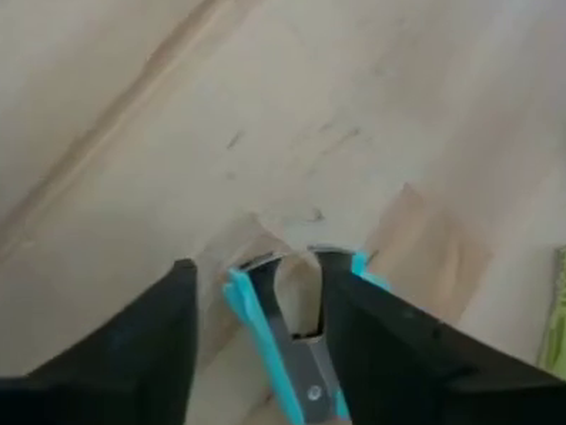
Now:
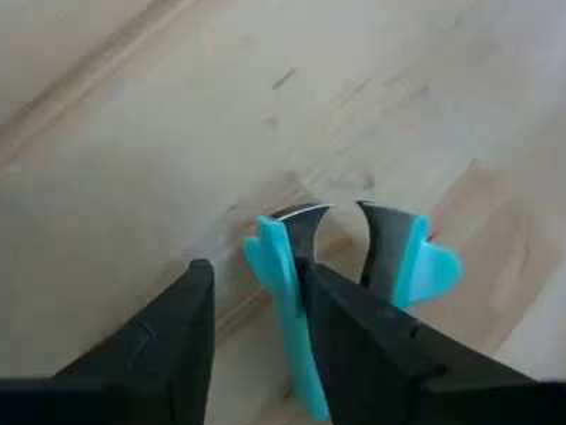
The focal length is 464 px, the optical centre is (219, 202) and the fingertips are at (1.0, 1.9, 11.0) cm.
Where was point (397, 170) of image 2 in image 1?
[339, 200]
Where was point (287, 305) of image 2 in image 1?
[259, 333]
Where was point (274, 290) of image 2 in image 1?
[246, 322]
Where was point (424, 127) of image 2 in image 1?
[358, 161]
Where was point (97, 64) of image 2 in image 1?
[85, 149]
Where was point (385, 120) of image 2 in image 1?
[324, 159]
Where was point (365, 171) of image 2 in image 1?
[313, 205]
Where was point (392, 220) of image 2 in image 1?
[336, 261]
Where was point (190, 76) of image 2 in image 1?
[160, 147]
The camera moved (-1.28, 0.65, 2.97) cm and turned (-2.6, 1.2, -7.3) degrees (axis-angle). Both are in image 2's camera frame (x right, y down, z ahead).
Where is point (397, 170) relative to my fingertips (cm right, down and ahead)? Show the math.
In image 1: (339, 200)
Lens distortion: small
Without the rotation = (339, 200) rotated by (2.6, -1.2, 7.3) degrees = (329, 194)
Disparity in x = 329 - 397 = -68 px
Pixels from centre = 329 - 219 = 110 px
Depth = (focal length · move right - pixels from centre · move ahead) / disparity = (464 · (-1.28) - 110 · 2.97) / (-68) = (-593.92 - 326.7) / (-68) = -920.62 / (-68) = 13.5 cm
Right of the camera = (x - centre x) · depth / focal length = (397 - 219) · 13.5 / 464 = 5.2 cm
Down from the camera = (y - centre y) · depth / focal length = (170 - 202) · 13.5 / 464 = -0.9 cm
Offset = (right, down, depth) - fingertips = (5.2, -0.9, 13.5) - (1.0, 1.9, 11.0) = (4.2, -2.8, 2.5) cm
Between the fingers? no
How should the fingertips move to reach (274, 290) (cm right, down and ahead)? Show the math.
In image 1: (246, 322)
Lens distortion: small
Without the rotation = (246, 322) rotated by (2.6, -1.2, 7.3) degrees = (222, 302)
Disparity in x = 222 - 274 = -52 px
Pixels from centre = 222 - 219 = 3 px
Depth = (focal length · move right - pixels from centre · move ahead) / disparity = (464 · (-1.28) - 3 · 2.97) / (-52) = (-593.92 - 8.91) / (-52) = -602.83 / (-52) = 11.6 cm
Right of the camera = (x - centre x) · depth / focal length = (274 - 219) · 11.6 / 464 = 1.4 cm
Down from the camera = (y - centre y) · depth / focal length = (290 - 202) · 11.6 / 464 = 2.2 cm
Offset = (right, down, depth) - fingertips = (1.4, 2.2, 11.6) - (1.0, 1.9, 11.0) = (0.4, 0.3, 0.6) cm
Between the fingers? maybe
